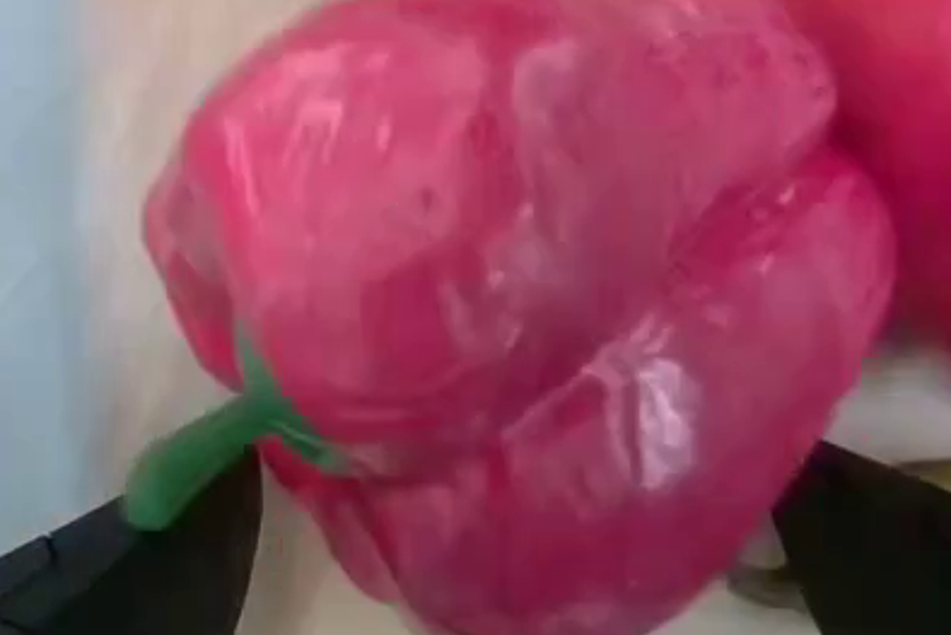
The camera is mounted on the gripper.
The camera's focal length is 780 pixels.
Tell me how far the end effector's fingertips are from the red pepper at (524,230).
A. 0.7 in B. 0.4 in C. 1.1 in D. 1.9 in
D
